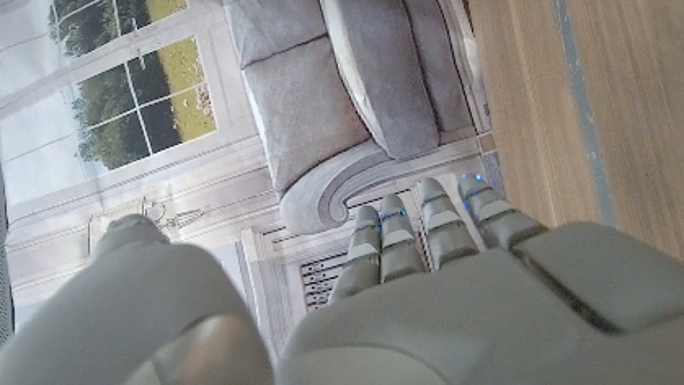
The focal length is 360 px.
[request] Where along the depth axis is the surface at 258,106, counting from the camera?
[reply] Its depth is about 22.5 in.
[request] Where along the depth axis is the surface at 570,211, counting from the camera?
[reply] Its depth is about 11.7 in.
[request] Where along the depth axis is the surface at 299,82, counting from the camera?
[reply] Its depth is about 22.0 in.
[request] Where along the depth axis is the surface at 666,134, counting from the camera?
[reply] Its depth is about 6.7 in.
[request] Where along the depth axis is the surface at 490,150, counting from the camera?
[reply] Its depth is about 20.5 in.
[request] Where along the depth axis is the surface at 390,49, counting from the camera?
[reply] Its depth is about 21.3 in.
[request] Could you work out the distance between the surface at 390,49 and the surface at 666,134?
[reply] Straight line: 16.4 in.
